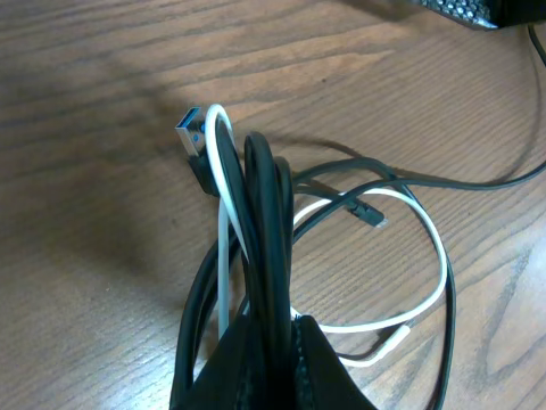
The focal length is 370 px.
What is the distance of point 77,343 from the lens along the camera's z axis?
0.568 ft

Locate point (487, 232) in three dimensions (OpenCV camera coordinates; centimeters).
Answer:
(15.8, 2.1, 26.9)

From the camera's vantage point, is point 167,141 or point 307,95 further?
point 307,95

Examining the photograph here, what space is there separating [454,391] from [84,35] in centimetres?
30.8

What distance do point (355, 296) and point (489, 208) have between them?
0.440ft

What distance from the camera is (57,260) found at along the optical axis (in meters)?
0.18

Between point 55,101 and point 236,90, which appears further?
point 236,90

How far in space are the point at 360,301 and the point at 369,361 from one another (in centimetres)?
3.5

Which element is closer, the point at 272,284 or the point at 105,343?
the point at 272,284

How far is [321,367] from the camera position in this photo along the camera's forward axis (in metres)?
0.07

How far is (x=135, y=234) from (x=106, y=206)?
0.02m

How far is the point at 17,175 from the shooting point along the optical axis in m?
0.18

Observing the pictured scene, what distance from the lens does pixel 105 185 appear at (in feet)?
0.62

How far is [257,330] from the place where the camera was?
0.282 ft

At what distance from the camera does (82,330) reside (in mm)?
175

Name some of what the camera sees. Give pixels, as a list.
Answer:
- blue-tipped plug [196, 136]
- white cable [223, 244]

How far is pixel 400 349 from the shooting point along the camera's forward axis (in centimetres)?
22.8

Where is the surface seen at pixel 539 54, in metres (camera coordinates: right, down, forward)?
(0.241, -0.136, 0.327)
